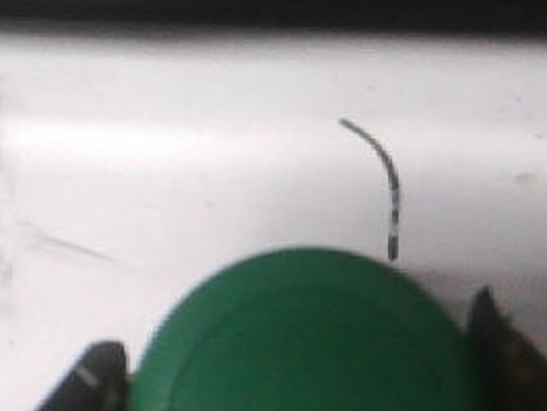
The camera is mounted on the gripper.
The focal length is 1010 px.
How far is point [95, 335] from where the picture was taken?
19.0 cm

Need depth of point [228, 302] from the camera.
10.4 cm

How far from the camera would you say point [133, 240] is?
19.2 cm

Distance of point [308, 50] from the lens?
19.5 cm

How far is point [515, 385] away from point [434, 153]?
9.5 cm

